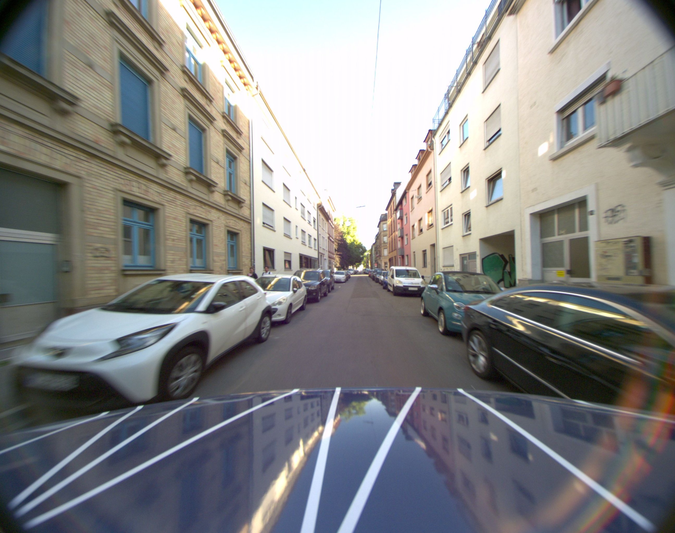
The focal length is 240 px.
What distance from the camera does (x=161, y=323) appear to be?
3.08 metres

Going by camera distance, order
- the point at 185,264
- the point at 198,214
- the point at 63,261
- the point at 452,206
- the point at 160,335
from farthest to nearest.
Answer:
the point at 452,206
the point at 198,214
the point at 185,264
the point at 63,261
the point at 160,335

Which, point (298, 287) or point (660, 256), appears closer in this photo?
point (660, 256)

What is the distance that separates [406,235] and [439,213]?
1419 centimetres

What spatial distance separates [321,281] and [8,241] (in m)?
9.94

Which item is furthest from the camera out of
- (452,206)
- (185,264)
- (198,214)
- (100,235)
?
(452,206)

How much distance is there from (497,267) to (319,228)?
2549 cm

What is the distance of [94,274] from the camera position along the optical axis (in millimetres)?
5224

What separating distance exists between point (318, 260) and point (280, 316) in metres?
26.0

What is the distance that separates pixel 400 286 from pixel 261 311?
30.7 ft

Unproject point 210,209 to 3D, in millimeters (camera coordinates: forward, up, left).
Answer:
(9305, 2343, 5042)

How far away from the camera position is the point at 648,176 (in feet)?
16.4

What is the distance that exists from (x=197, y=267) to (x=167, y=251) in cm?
189

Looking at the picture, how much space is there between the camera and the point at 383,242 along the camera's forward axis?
217 feet

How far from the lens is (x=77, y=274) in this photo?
4896mm

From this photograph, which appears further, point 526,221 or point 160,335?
point 526,221

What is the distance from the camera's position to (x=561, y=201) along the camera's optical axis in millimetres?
7089

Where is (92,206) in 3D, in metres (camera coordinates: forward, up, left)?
(5.20, 1.38, 5.42)

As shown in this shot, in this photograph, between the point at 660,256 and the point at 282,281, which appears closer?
the point at 660,256

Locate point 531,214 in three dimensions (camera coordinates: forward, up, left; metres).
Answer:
(8.40, 1.95, -6.81)

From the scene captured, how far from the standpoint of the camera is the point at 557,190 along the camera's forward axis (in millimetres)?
7289

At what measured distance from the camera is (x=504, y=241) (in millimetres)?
11922

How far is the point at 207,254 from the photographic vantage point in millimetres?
9184
